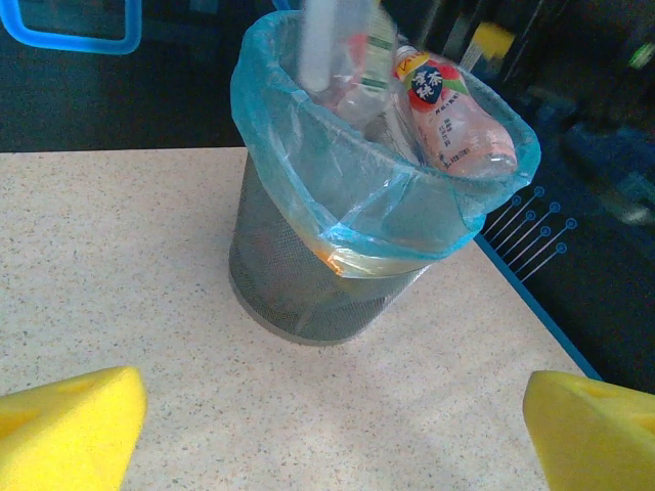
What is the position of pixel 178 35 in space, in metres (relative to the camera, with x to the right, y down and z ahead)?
(-0.186, -0.262, 0.494)

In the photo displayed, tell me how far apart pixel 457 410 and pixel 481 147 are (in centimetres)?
33.0

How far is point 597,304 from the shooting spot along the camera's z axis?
2.019ft

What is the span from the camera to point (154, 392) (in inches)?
15.01

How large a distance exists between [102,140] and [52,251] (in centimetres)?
18.9

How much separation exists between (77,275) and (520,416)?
56.0 cm

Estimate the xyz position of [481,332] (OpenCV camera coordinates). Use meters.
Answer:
(0.227, 0.130, 0.585)

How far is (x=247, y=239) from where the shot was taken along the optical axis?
15.72 inches

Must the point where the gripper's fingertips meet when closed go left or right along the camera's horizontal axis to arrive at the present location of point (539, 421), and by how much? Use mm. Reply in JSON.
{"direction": "right", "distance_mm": 46}

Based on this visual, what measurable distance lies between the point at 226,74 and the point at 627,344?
27.92 inches

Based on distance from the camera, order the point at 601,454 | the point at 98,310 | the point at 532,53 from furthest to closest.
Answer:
the point at 98,310 > the point at 532,53 > the point at 601,454

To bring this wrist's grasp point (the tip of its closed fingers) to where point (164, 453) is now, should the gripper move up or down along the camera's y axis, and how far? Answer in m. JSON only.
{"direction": "down", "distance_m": 0.151}

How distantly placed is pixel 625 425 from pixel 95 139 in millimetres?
630

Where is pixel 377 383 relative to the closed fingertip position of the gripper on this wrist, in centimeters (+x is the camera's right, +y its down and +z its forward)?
(5.8, 12.9, 37.8)

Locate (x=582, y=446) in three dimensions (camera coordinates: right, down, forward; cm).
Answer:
(4.7, 3.7, 7.3)

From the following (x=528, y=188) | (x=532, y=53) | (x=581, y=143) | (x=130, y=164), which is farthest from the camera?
(x=528, y=188)

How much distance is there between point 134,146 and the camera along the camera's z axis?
58.1cm

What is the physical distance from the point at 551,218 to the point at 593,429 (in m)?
0.67

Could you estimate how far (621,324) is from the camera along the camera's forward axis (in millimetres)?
591

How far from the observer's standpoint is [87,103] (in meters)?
0.51

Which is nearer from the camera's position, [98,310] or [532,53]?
[532,53]

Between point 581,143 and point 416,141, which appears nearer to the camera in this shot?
point 416,141

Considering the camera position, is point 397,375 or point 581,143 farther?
point 581,143

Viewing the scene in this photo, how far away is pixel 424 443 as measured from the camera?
441mm

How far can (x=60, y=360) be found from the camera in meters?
0.37

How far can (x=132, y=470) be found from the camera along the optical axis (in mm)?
336

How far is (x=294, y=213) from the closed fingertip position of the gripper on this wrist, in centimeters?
19.9
